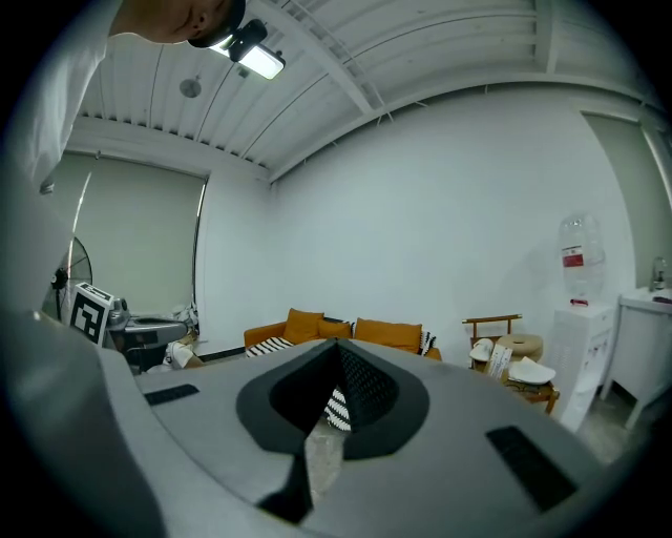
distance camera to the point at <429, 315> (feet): 3.6
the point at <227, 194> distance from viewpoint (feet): 6.8
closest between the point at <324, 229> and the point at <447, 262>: point at <447, 262>
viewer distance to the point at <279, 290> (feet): 7.6
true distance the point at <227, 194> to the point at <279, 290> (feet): 5.7
